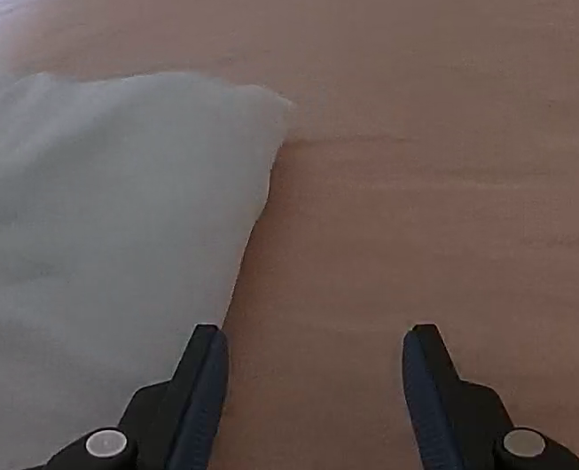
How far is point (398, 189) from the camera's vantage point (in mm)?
166

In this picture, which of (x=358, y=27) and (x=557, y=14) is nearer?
(x=557, y=14)

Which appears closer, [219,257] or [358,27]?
[219,257]

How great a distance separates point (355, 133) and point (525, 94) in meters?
0.059

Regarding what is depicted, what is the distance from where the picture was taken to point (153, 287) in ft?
0.527

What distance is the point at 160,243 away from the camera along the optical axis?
0.542ft

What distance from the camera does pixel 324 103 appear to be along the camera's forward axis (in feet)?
0.633

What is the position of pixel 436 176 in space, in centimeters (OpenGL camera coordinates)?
(4.5, 1.7, -16.2)

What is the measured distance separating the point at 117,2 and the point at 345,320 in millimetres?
244

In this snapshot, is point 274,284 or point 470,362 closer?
point 470,362

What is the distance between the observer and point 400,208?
0.163 m

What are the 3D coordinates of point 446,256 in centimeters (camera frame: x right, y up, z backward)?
(4.4, -0.7, -15.1)

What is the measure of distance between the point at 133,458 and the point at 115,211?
10.7 cm

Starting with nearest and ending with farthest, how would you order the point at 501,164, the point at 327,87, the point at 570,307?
1. the point at 570,307
2. the point at 501,164
3. the point at 327,87

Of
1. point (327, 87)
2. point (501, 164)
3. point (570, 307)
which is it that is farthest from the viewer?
point (327, 87)

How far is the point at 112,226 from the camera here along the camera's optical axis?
16.9 centimetres

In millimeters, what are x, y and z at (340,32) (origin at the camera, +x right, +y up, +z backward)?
(20, 80, -205)

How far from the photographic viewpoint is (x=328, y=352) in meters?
0.155

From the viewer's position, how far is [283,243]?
176mm

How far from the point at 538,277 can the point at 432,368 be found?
0.058 m

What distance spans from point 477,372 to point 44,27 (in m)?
0.338

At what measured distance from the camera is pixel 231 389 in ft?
0.533

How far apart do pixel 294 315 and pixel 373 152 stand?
0.192ft
